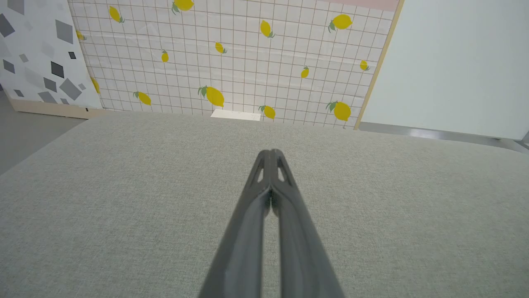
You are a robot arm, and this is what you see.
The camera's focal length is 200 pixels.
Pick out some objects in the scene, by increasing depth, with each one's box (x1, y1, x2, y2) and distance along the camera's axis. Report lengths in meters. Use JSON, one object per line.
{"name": "lemon print panel", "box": [328, 14, 353, 32], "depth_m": 0.734}
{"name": "lemon print panel", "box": [109, 6, 125, 23], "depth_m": 0.753}
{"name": "lemon print panel", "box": [260, 20, 275, 38], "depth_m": 0.760}
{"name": "lemon print panel", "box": [198, 86, 224, 107], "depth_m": 0.919}
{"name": "lemon print panel", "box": [326, 101, 351, 121], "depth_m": 0.923}
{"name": "white board", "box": [211, 109, 260, 121], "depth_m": 0.925}
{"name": "lemon print panel", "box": [133, 91, 151, 106], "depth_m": 0.944}
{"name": "lemon print panel", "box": [258, 106, 275, 119], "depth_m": 0.948}

